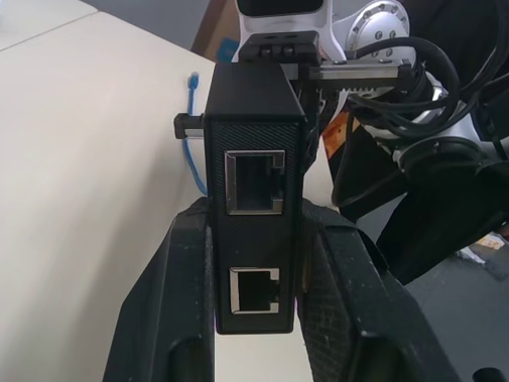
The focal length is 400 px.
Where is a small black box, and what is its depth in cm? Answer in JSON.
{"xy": [254, 116], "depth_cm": 8.0}
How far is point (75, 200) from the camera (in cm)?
27.8
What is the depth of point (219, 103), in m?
0.086
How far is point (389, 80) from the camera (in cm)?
17.4
